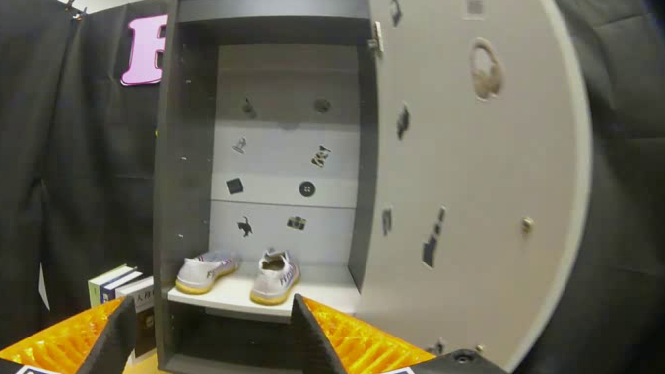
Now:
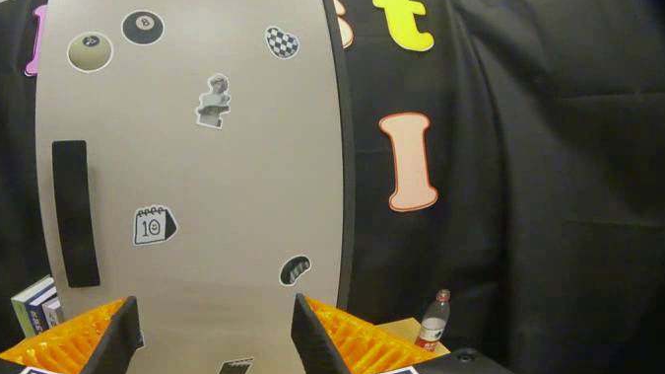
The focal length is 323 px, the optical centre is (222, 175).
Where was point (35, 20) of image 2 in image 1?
[131, 32]
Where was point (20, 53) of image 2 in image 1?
[116, 62]
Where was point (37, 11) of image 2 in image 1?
[132, 24]
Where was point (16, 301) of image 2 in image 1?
[92, 284]
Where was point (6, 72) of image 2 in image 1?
[103, 79]
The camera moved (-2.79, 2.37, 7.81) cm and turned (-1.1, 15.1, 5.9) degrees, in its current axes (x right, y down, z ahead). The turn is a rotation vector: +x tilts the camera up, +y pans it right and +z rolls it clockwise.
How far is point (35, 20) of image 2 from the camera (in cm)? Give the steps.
Same point in image 1: (131, 32)
Lens distortion: too large to triangulate
Depth by eye ≈ 74.6 cm
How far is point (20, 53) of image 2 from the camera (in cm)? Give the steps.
Same point in image 1: (116, 62)
Lens distortion: too large to triangulate
Depth by eye ≈ 74.5 cm
